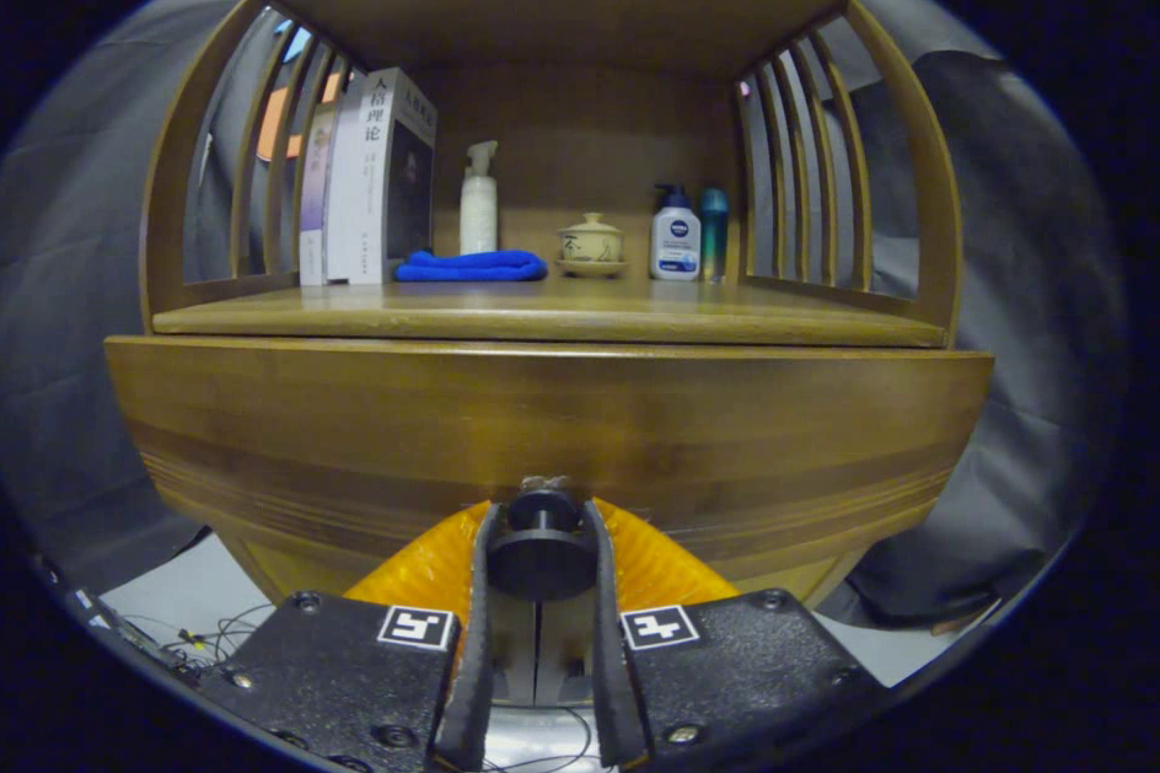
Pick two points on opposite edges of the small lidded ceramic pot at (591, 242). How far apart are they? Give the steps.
Physical span ~ 6.9 cm
Opposite edges: (560, 245), (622, 245)
Span in the image = 622 - 560 = 62 px
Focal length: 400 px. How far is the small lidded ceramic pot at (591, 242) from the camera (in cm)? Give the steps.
Depth = focal length * physical span / span in the image = 400 * 6.9 / 62 = 44.5 cm
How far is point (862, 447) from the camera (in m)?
0.145
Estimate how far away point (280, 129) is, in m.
0.270
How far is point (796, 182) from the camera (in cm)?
33.3
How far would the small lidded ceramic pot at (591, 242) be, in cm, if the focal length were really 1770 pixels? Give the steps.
Depth = focal length * physical span / span in the image = 1770 * 6.9 / 62 = 197.0 cm
